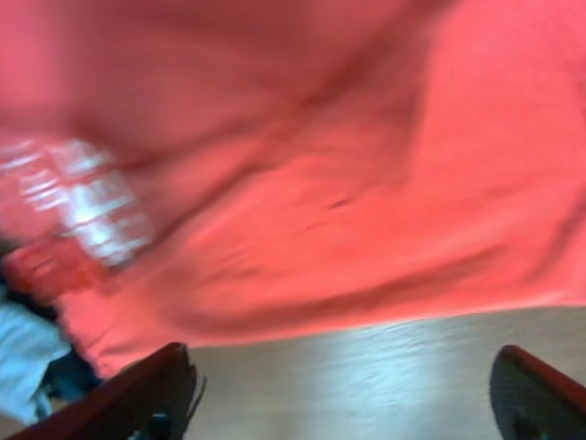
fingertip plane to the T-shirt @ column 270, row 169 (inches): 6.2
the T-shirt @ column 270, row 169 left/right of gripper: left
